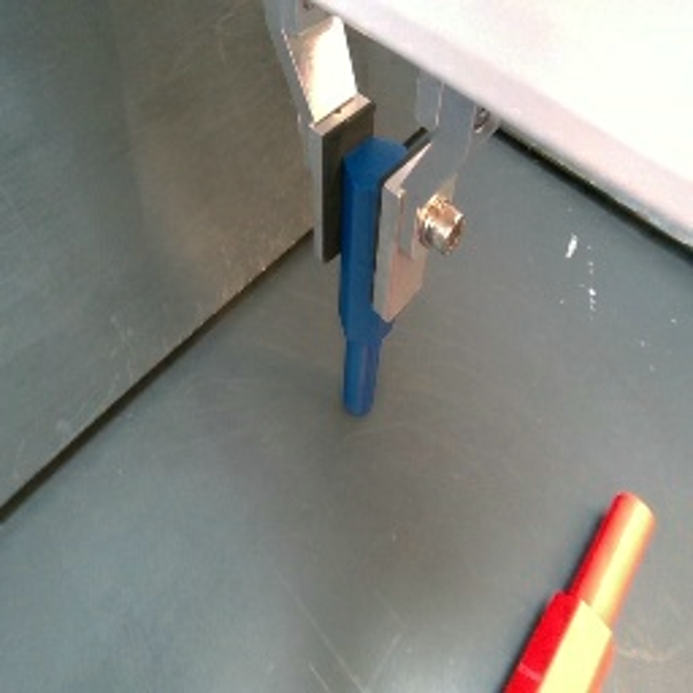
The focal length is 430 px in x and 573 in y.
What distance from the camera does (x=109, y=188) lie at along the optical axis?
0.191 m

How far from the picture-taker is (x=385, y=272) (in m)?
0.130

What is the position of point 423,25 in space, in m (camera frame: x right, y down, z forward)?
(0.015, -0.042, 0.073)

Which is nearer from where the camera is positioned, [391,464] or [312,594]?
[312,594]

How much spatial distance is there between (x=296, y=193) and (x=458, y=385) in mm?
122

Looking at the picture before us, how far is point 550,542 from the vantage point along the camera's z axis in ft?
0.588

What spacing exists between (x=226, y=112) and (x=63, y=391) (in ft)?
0.420

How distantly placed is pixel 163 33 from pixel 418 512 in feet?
0.673

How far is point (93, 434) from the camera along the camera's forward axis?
0.649 feet

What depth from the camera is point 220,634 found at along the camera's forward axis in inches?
6.36

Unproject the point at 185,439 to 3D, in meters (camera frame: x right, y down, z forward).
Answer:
(-0.071, 0.032, 0.197)

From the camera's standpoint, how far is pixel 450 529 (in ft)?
0.594

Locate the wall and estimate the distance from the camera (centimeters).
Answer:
(136, 244), 19.8 centimeters

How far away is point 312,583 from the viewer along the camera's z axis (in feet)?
0.559

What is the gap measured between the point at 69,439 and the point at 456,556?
172 millimetres

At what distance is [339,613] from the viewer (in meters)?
0.166

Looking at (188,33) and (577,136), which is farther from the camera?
(188,33)

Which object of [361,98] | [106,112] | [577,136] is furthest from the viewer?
[106,112]
